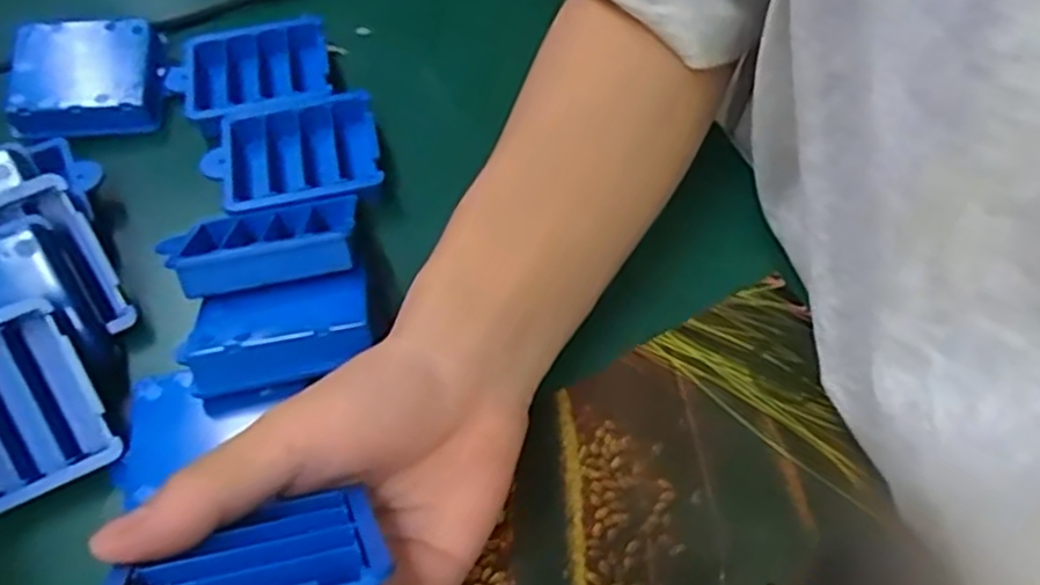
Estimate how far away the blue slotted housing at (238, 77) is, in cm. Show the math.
Endpoints: (165, 88), (323, 28)
Physical size ≈ 8.5 cm
Size in the image = √((323 - 165)² + (88 - 28)²) = 169 px
Focal length ≈ 810 px
Depth = focal length · physical size / size in the image = 810 · 8.5 / 169 = 40.7 cm
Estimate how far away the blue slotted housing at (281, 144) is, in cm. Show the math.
Endpoints: (201, 165), (378, 137)
Physical size ≈ 8.2 cm
Size in the image = √((378 - 201)² + (165 - 137)²) = 179 px
Depth = focal length · physical size / size in the image = 810 · 8.2 / 179 = 37.1 cm
